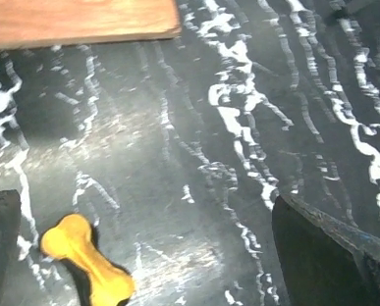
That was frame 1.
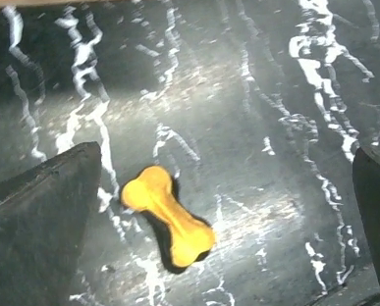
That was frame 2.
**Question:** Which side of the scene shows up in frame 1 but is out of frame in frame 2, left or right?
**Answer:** Right.

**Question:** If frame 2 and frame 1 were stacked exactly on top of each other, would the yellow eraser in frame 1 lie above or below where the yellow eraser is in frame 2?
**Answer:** Below.

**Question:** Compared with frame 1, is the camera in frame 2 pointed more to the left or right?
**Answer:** Left.

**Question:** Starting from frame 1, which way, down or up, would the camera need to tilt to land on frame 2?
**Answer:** Down.

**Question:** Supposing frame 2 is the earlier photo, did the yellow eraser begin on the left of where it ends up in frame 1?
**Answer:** No.

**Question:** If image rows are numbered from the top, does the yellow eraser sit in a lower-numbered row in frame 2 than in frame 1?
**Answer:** Yes.

